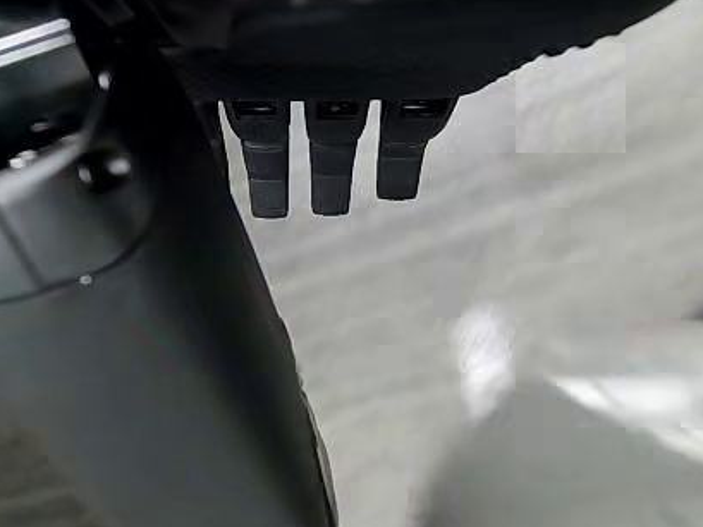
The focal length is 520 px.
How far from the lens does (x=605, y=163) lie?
543 mm

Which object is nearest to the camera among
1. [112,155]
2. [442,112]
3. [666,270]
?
[112,155]

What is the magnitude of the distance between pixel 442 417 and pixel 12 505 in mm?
659

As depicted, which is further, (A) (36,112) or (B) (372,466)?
(B) (372,466)

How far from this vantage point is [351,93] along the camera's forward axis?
8.0cm

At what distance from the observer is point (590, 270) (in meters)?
0.539

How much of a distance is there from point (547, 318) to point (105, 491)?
53.5cm

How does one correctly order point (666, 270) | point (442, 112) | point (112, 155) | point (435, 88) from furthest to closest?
1. point (666, 270)
2. point (442, 112)
3. point (435, 88)
4. point (112, 155)

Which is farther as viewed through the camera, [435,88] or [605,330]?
[605,330]

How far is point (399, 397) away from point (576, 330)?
19.4cm

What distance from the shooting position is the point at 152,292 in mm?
51

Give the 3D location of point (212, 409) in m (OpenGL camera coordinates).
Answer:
(-0.016, -0.017, -0.060)

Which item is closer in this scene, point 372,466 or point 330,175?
point 330,175

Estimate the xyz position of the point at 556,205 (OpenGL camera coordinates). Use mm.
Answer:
(209, 61, -554)

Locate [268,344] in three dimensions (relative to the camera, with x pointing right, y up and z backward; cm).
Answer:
(-1.1, -1.0, -6.7)

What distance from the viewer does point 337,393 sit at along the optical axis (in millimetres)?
607

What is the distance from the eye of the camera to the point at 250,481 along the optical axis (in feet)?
0.224

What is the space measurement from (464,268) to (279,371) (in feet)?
1.714

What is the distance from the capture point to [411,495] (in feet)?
1.875

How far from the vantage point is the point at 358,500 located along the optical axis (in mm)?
589

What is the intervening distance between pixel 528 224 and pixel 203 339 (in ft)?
1.786

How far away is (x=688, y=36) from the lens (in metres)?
0.532
